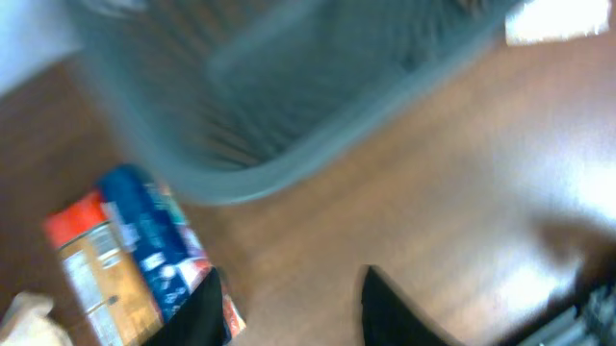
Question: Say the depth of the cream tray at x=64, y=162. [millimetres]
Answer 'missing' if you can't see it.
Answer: missing

Question: Give the depth of the spot at x=191, y=255 relative to the camera. [millimetres]
Answer: The spot at x=191, y=255 has a depth from the camera of 404 millimeters.

Question: Locate a blurred blue pack with one point. Answer 'missing' if you can't see it.
Answer: x=144, y=239

Question: camera to the spot at x=249, y=239 distance pls
[millimetres]
Answer: The depth of the spot at x=249, y=239 is 447 millimeters.

